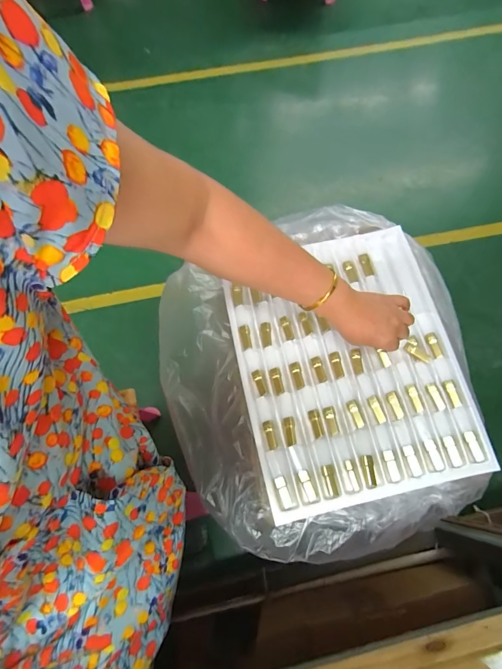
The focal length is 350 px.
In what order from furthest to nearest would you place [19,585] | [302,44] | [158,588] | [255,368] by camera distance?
[302,44], [255,368], [158,588], [19,585]

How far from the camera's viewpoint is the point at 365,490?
17.43 inches

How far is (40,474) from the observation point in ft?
0.925

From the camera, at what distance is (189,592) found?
0.705 m

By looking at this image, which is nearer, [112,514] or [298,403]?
[112,514]

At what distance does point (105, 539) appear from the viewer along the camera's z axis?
315mm

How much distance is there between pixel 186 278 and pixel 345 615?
60.5 centimetres

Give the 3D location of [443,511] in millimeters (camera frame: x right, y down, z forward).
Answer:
(267, 246, 449)

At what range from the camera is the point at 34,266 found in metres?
0.182

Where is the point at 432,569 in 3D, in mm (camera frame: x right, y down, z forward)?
(362, 469, 640)

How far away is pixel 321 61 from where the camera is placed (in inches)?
60.34

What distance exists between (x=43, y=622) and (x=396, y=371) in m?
0.494

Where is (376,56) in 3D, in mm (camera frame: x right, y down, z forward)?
(524, -1135, 1501)

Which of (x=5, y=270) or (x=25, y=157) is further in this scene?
(x=5, y=270)

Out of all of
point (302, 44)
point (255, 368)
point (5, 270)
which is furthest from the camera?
point (302, 44)

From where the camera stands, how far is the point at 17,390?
0.216m

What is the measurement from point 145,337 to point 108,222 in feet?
2.887

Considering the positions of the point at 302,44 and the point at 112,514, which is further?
the point at 302,44

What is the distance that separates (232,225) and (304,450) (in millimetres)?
306

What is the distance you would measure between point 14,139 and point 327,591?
0.804m

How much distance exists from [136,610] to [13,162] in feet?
1.288

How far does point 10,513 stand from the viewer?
262 mm

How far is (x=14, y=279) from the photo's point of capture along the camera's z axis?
183mm
